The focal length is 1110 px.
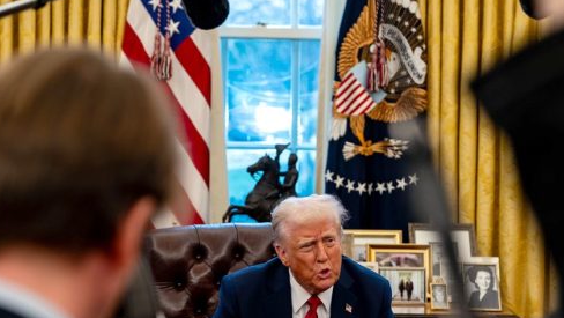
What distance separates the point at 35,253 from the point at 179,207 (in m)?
3.96

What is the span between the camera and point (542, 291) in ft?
16.9

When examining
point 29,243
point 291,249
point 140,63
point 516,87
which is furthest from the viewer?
point 140,63

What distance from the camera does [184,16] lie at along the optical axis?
5.13 meters

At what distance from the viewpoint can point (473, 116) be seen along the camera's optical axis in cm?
514

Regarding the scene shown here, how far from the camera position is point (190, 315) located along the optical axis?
4378 millimetres

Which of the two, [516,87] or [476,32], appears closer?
[516,87]

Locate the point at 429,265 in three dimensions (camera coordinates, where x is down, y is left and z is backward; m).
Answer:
(0.45, -0.62, -4.75)

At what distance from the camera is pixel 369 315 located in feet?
12.6

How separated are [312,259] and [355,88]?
1388 mm

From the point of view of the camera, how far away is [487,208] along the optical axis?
201 inches

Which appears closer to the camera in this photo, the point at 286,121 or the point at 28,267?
the point at 28,267

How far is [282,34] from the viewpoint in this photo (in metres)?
5.47

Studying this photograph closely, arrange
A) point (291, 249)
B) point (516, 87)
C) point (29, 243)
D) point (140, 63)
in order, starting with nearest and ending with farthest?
point (516, 87) < point (29, 243) < point (291, 249) < point (140, 63)

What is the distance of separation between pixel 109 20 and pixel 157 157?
4256mm

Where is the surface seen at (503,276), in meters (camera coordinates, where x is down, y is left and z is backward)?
(0.54, -1.00, -5.11)

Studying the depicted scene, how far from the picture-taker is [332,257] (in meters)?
3.84

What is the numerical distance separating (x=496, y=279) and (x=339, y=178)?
0.82m

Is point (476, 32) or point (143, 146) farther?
point (476, 32)

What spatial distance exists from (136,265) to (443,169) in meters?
4.05

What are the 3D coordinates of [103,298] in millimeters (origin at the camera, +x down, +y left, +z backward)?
(112, 143, -881)

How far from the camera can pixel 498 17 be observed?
519cm

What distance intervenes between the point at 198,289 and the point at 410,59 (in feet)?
4.89
